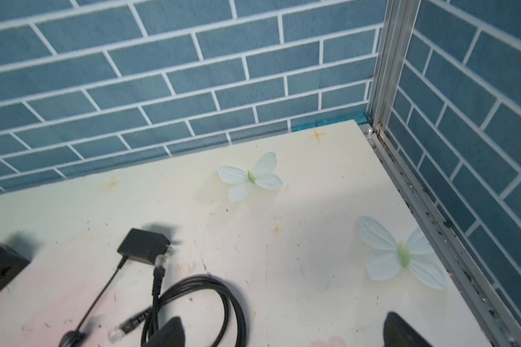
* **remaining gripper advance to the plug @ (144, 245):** 0.180 m
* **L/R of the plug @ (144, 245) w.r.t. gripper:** left
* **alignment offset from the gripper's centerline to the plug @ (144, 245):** 0.175 m to the left, 0.104 m down
